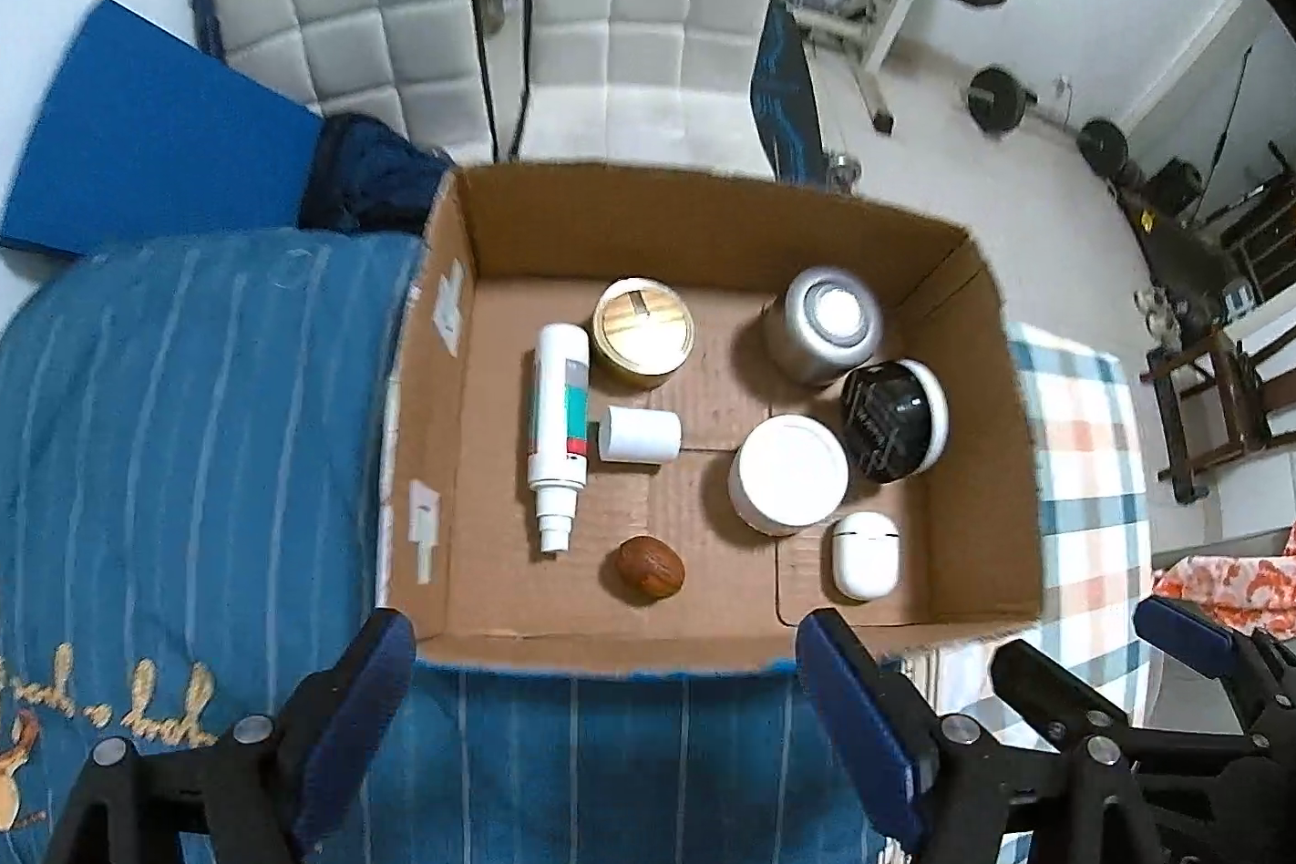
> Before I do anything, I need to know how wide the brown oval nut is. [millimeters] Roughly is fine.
The true width of the brown oval nut is 40 millimetres.
